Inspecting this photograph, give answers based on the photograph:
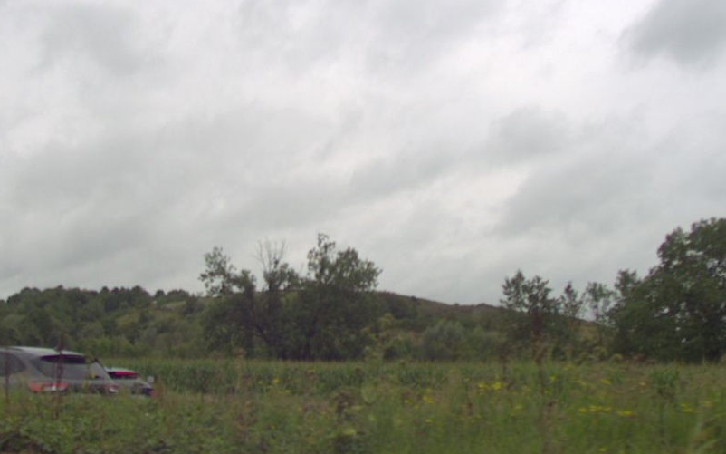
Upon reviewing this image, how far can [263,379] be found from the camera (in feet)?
17.9

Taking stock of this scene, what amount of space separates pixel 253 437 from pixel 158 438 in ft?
2.07

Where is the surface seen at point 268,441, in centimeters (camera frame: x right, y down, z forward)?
(-52, 115, 487)

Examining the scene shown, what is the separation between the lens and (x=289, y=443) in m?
4.61

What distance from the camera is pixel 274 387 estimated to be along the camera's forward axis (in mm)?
5636

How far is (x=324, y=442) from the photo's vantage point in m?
4.55

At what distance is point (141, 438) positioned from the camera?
5.39m

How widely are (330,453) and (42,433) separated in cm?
201

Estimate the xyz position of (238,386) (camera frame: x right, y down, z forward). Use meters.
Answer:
(-0.80, 0.99, 5.64)

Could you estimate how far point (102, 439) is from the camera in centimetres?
546

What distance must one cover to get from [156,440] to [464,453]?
1992mm

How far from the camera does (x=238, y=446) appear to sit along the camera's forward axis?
5.15m

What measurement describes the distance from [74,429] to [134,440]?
51cm

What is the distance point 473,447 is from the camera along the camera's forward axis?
4531 millimetres

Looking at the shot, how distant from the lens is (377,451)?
4.64m

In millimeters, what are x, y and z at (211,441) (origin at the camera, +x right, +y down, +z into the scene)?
(-861, 1185, 4981)
